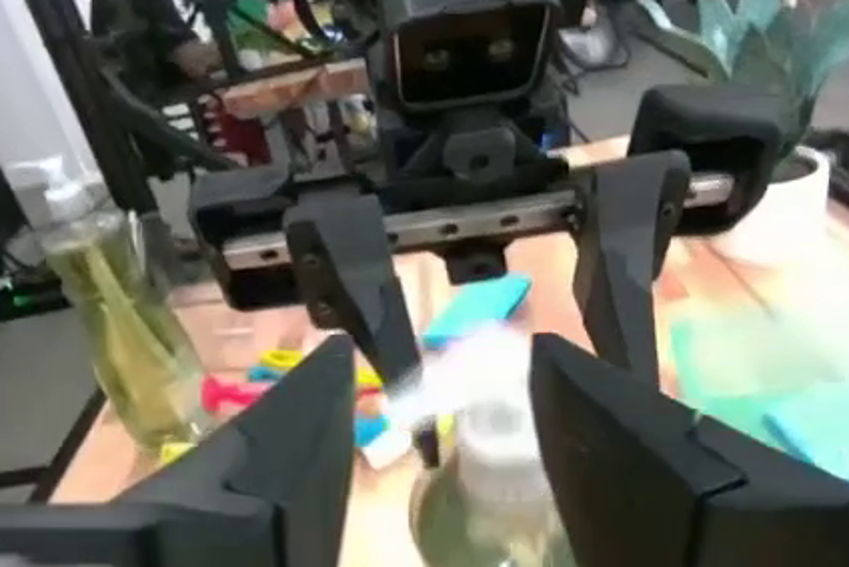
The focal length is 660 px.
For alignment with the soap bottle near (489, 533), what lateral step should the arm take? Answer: 12 millimetres to the right
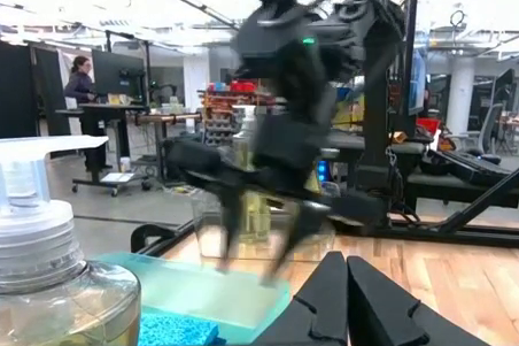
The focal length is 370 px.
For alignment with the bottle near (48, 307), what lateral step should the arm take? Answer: 100 millimetres to the left
